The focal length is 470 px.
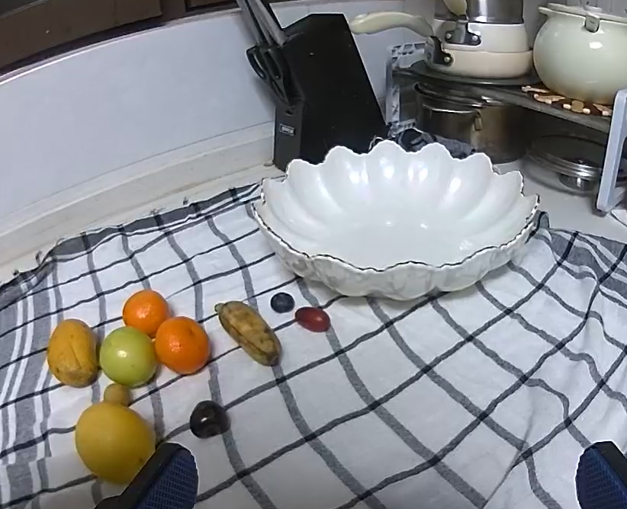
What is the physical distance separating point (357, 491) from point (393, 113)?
0.642m

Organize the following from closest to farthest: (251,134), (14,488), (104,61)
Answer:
(14,488), (104,61), (251,134)

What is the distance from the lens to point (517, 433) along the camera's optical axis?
0.925 ft

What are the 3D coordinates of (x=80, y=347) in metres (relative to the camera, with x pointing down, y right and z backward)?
(0.075, -0.208, -0.374)

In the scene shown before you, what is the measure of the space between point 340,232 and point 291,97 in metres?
0.228

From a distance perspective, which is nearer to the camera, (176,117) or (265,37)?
(265,37)

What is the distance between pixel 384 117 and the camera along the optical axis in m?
0.772

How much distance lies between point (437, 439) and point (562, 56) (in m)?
0.508

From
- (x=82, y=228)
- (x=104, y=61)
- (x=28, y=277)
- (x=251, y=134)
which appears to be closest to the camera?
(x=28, y=277)

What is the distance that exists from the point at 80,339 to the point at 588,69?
645mm

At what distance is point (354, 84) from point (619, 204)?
1.336ft

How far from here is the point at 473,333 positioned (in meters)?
0.373

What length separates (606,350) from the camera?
0.331 metres

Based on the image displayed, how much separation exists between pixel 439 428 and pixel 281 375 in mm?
130

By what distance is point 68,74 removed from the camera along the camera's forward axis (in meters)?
0.552

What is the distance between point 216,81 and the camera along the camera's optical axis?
2.189 feet

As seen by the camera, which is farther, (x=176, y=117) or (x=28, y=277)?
(x=176, y=117)

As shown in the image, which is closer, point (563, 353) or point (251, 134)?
point (563, 353)

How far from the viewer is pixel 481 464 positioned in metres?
0.267

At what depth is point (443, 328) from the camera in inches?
15.09

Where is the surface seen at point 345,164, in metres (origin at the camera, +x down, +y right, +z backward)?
(-0.111, 0.037, -0.574)

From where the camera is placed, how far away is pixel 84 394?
0.363m

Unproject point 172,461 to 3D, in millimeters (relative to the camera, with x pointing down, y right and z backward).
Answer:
(46, -34, -97)
